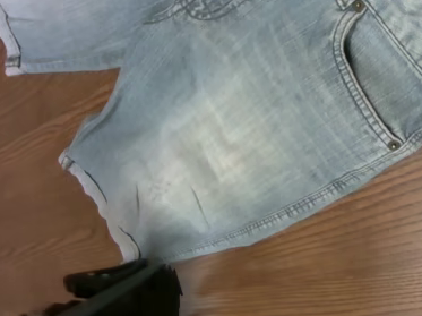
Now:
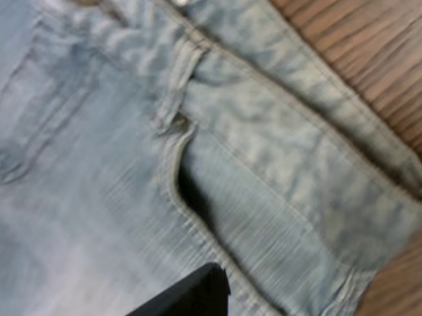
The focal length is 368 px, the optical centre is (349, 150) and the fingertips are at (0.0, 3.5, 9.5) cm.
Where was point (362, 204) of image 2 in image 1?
out of view
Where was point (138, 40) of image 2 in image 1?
out of view
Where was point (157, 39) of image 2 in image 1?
out of view
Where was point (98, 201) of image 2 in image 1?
[277, 44]
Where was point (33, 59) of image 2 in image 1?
out of view
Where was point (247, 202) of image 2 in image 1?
[380, 64]
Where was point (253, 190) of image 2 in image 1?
[388, 57]
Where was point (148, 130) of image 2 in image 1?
[334, 5]
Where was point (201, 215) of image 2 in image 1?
[350, 66]
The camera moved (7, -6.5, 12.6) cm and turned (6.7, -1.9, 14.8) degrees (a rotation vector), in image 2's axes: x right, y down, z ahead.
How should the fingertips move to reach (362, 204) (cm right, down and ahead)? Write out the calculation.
Same point in image 1: out of view, so can't triangulate
Estimated depth ≈ 13.2 cm
Right of the camera = (x - centre x) × depth / focal length = (362 - 349) × 13.2 / 368 = 0.5 cm
Down from the camera = (y - centre y) × depth / focal length = (204 - 150) × 13.2 / 368 = 1.9 cm
Offset = (right, down, depth) - fingertips = (0.5, 1.9, 13.2) - (0.0, 3.5, 9.5) = (0.5, -1.6, 3.7) cm
Between the fingers? no
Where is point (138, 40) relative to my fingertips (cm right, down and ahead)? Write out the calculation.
Same point in image 1: out of view, so can't triangulate
Estimated depth ≈ 16.3 cm
Right of the camera = (x - centre x) × depth / focal length = (138 - 349) × 16.3 / 368 = -9.3 cm
Down from the camera = (y - centre y) × depth / focal length = (40 - 150) × 16.3 / 368 = -4.9 cm
Offset = (right, down, depth) - fingertips = (-9.3, -4.9, 16.3) - (0.0, 3.5, 9.5) = (-9.3, -8.4, 6.8) cm
Between the fingers? no
